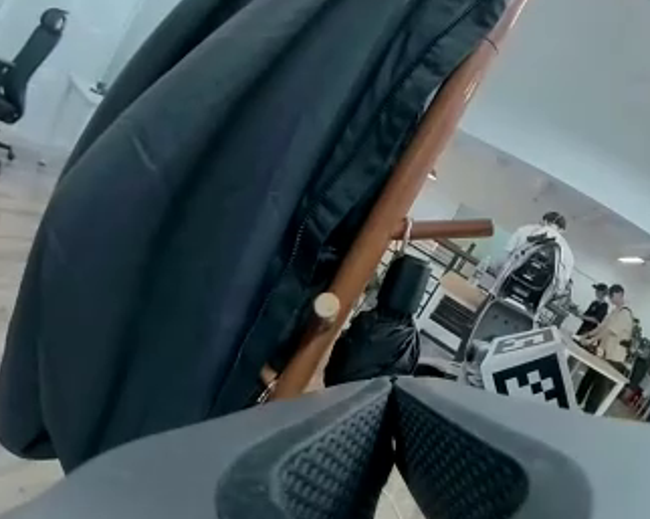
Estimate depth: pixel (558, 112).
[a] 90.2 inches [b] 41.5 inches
a
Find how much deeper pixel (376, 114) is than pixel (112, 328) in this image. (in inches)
1.3 inches
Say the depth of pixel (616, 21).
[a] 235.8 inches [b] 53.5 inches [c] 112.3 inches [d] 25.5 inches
b
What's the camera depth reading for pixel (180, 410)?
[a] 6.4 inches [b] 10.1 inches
b
